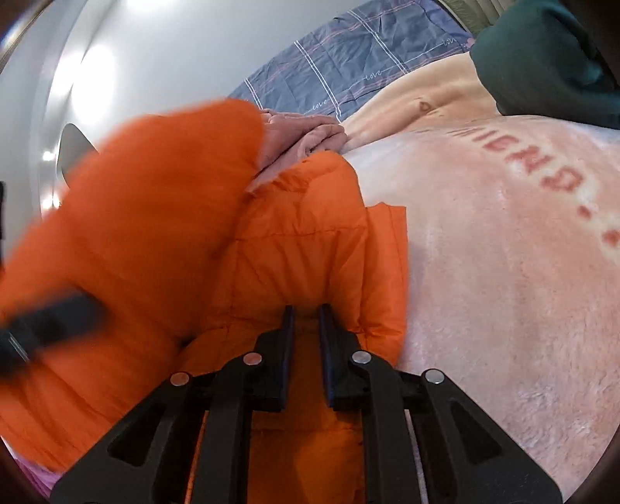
Relative to the camera, the spot at pixel (426, 297) sits at a depth of 10.7 cm.
In camera coordinates, the spot at pixel (205, 91) has a depth of 105.3 cm.
As the crow flies, the spot at pixel (205, 91) to the spot at pixel (246, 311) is 146.7 cm.
The camera is separated from the spot at pixel (251, 277) by 11.7 cm.
